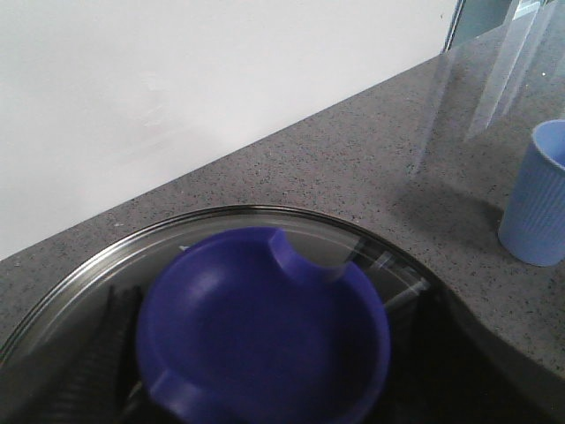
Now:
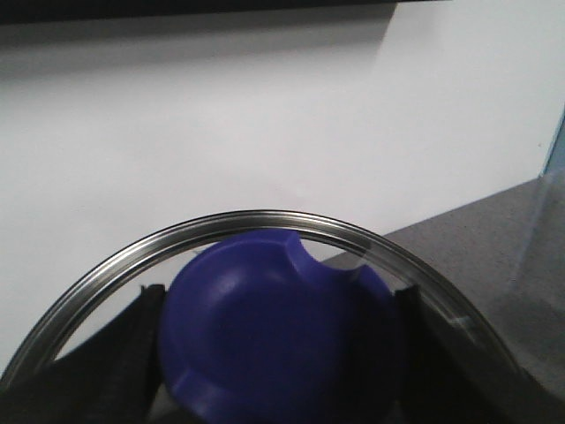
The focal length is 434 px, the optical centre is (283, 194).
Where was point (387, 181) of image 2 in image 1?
[271, 64]
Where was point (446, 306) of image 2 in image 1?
moved
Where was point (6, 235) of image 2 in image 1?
out of view
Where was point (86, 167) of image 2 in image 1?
out of view
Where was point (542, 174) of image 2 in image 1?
[445, 50]
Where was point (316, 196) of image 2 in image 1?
[178, 87]
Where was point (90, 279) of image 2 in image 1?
moved
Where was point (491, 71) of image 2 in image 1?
out of view
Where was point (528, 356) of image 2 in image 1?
[429, 244]
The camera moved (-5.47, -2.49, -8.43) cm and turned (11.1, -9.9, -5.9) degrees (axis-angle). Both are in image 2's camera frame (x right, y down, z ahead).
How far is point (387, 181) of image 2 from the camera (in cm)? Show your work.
Match in image 1: (271, 64)
Lens distortion: small
With the camera's turn undone = (271, 64) rotated by (-11.1, 9.9, 5.9) degrees = (354, 154)
Shift in x = 354 − 387 = -33 px
Pixels from centre = 354 − 283 = 71 px
Depth = (focal length × move right − pixels from centre × move ahead) / shift = (434 × (-5.47) − 71 × (-8.43)) / (-33) = (-2373.98 − (-598.53)) / (-33) = -1775.45 / (-33) = 53.8 cm
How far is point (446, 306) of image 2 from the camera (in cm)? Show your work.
Match in image 1: it moved, so can't triangulate
Estimated depth ≈ 16.8 cm
